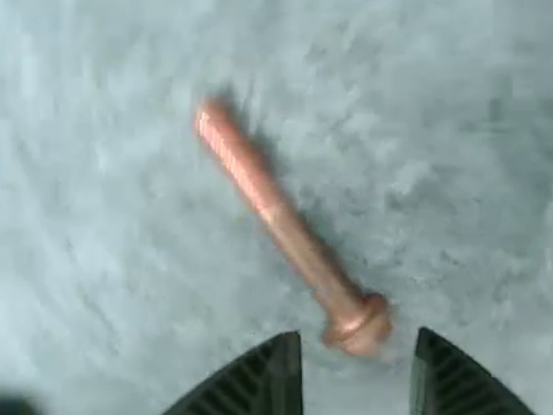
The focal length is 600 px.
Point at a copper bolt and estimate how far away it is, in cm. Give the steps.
Location: (357, 316)
Edge pixels: (194, 129), (377, 348)
Size in pixels = √((377 - 194)² + (348 - 129)²) = 285 px
Actual size ≈ 7.9 cm
Depth = focal length · actual size / size in pixels = 600 · 7.9 / 285 = 16.6 cm
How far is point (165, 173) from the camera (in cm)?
15.7
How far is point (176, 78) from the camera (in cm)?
14.4
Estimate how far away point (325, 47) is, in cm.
13.8
